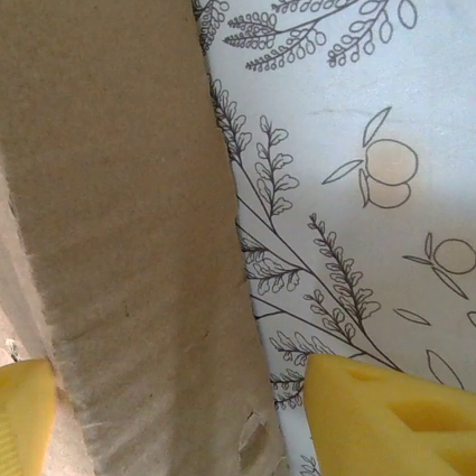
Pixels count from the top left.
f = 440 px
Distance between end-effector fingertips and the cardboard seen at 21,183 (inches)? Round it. 2 in
